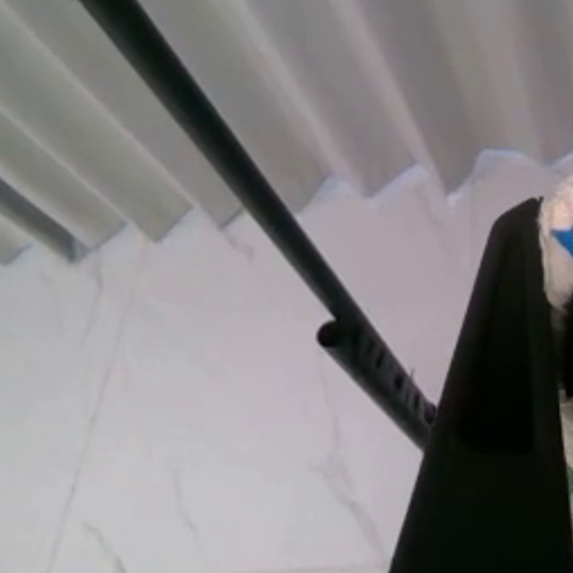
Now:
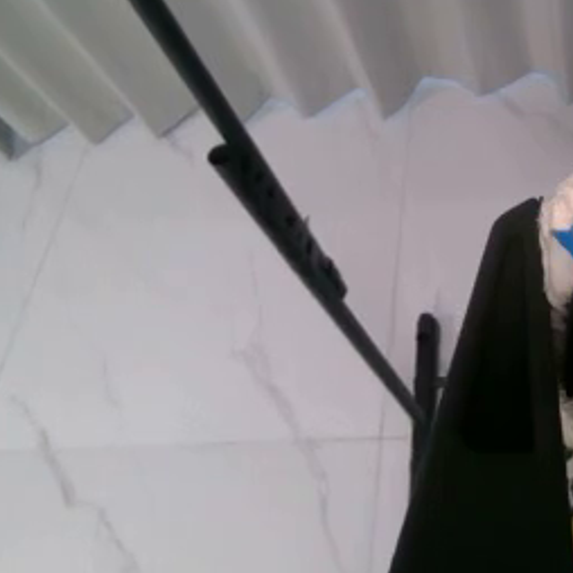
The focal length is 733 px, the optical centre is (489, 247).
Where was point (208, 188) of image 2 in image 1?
[271, 286]
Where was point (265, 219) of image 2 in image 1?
[373, 391]
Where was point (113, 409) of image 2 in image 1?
[190, 532]
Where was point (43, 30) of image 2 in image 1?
[100, 139]
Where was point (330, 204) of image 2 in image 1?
[398, 297]
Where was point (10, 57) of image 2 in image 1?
[68, 168]
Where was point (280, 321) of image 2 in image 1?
[357, 429]
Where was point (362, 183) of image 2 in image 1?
[429, 273]
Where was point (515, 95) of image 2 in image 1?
out of view
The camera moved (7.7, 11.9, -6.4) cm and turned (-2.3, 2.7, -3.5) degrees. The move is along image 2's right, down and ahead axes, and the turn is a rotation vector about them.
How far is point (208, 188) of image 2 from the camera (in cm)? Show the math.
In image 1: (271, 286)
Lens distortion: small
Without the rotation = (271, 286) rotated by (2.3, -2.7, 3.5) degrees = (232, 242)
Shift in y = 242 - 188 = 54 px
Pixels from centre = 242 - 247 = -5 px
Depth = (focal length * move down - pixels from centre * move ahead) / shift = (733 * 11.9 - (-5) * (-6.4)) / 54 = (8722.7 - 32) / 54 = 8690.7 / 54 = 160.9 cm
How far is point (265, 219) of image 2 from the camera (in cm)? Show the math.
In image 1: (373, 391)
Lens distortion: small
Without the rotation = (373, 391) rotated by (2.3, -2.7, 3.5) degrees = (331, 353)
Shift in y = 353 - 219 = 134 px
Pixels from centre = 353 - 247 = 106 px
Depth = (focal length * move down - pixels from centre * move ahead) / shift = (733 * 11.9 - 106 * (-6.4)) / 134 = (8722.7 - (-678.4)) / 134 = 9401.1 / 134 = 70.2 cm
